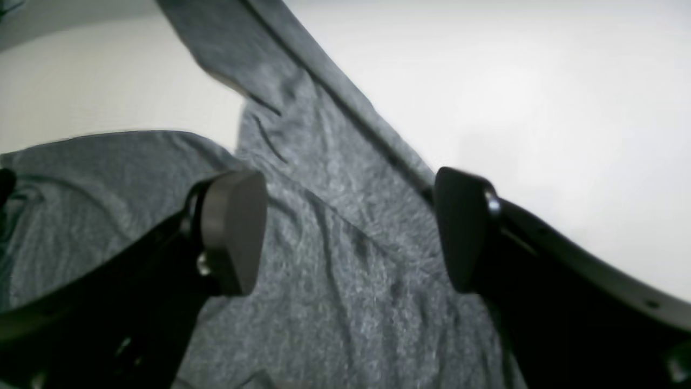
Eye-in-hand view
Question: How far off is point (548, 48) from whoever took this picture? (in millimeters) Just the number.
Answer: 246

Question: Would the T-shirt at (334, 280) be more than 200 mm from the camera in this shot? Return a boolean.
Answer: True

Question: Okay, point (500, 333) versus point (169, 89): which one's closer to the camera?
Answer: point (500, 333)

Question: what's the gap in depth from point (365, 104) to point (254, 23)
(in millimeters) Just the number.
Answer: 55

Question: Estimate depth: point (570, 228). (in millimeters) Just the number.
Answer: 214

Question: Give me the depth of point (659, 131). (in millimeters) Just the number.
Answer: 217

